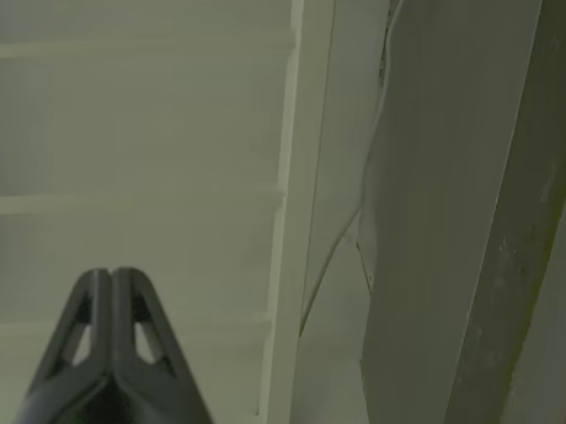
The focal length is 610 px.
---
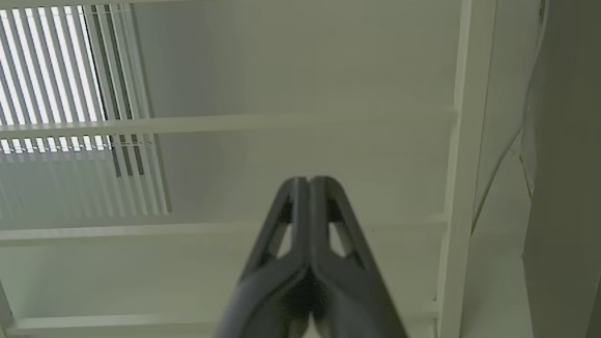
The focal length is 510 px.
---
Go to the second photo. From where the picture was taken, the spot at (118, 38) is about 37 inches away.
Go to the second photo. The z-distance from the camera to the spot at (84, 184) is 43 inches.
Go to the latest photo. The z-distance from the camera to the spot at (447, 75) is 40 inches.
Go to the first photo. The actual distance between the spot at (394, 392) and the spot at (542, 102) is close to 19 inches.
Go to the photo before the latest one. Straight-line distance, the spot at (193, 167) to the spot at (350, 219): 11 inches.
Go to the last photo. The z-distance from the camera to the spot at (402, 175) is 43 inches.
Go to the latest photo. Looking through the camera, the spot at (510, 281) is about 40 inches away.
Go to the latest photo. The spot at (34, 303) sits 42 inches from the camera.
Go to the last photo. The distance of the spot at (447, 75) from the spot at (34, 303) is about 38 inches.
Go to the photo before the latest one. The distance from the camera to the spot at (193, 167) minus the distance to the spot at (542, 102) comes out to 14 inches.
